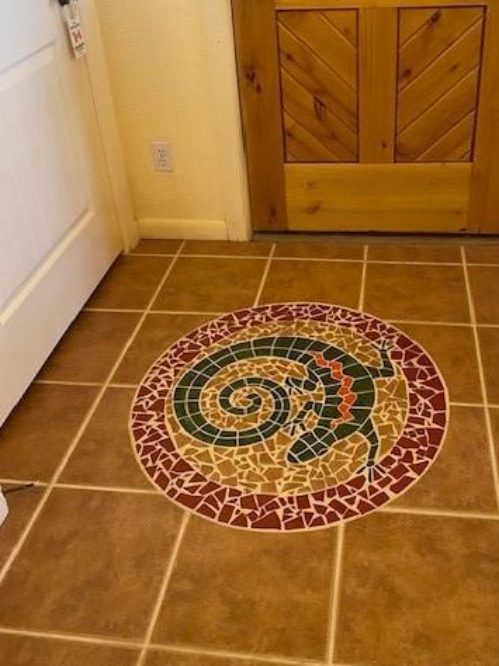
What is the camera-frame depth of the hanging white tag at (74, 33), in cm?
210.5
